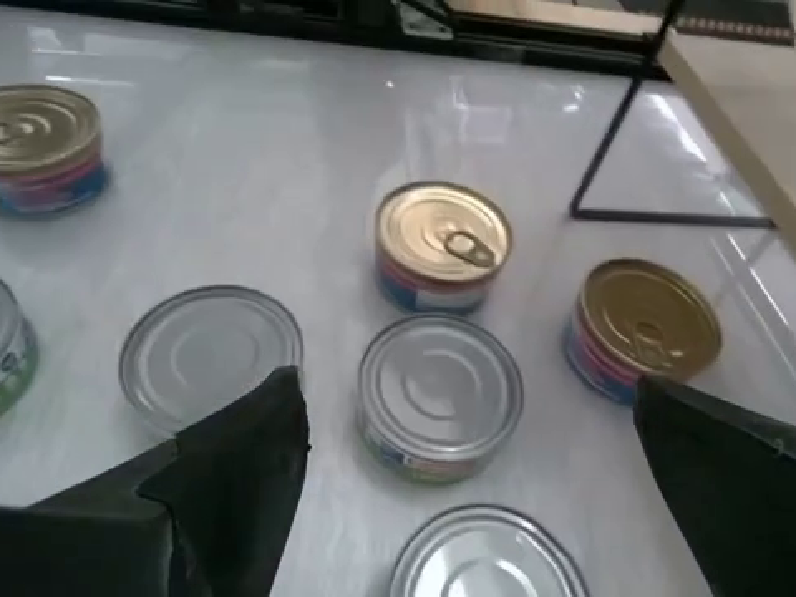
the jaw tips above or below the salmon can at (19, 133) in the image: Below.
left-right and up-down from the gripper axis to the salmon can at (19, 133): 266 millimeters left, 37 millimeters up.
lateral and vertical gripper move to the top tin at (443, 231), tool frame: 4 millimeters left, 21 millimeters down.
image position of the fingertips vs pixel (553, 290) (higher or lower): Lower.
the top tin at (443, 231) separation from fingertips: 232 millimeters.
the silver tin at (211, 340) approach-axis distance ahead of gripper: 152 millimeters.
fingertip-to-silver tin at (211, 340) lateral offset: 122 millimeters left.
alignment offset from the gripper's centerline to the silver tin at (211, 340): 122 millimeters left, 58 millimeters down.
